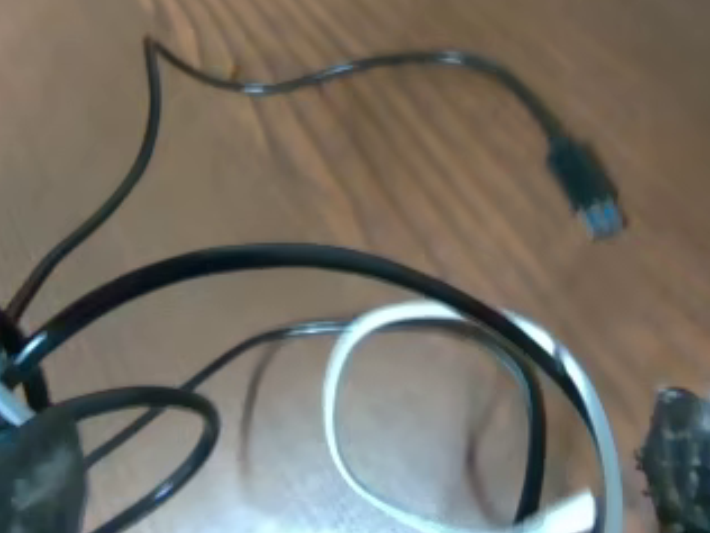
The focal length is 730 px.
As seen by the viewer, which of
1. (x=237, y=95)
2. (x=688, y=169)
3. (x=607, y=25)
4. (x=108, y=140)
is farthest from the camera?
(x=108, y=140)

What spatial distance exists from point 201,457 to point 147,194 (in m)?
0.140

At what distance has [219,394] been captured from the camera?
32.6 cm

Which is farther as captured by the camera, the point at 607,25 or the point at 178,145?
the point at 178,145

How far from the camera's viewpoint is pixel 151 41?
16.26 inches

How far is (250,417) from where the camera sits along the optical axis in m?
0.316

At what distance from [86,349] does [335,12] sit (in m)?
0.211

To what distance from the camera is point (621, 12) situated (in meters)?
0.300

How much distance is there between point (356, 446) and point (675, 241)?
143 mm

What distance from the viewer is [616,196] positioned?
27.9 centimetres

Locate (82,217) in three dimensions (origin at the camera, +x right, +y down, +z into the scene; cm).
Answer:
(-14.9, -2.7, 39.4)

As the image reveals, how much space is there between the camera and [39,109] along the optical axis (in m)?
0.436

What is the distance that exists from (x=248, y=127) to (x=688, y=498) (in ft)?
1.027

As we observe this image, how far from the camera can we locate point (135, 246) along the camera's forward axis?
37.2 cm

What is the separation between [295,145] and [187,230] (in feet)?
0.226

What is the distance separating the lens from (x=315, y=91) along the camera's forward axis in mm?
353

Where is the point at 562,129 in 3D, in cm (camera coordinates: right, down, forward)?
(8.4, -5.6, 29.5)

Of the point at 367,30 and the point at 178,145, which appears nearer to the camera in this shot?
the point at 367,30

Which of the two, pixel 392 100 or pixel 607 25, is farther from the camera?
pixel 392 100

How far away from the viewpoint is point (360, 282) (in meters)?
0.314

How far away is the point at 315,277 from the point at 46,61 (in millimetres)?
255

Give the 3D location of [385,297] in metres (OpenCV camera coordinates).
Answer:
(0.012, 0.013, 0.306)

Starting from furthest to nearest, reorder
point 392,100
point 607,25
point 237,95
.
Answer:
point 237,95 → point 392,100 → point 607,25
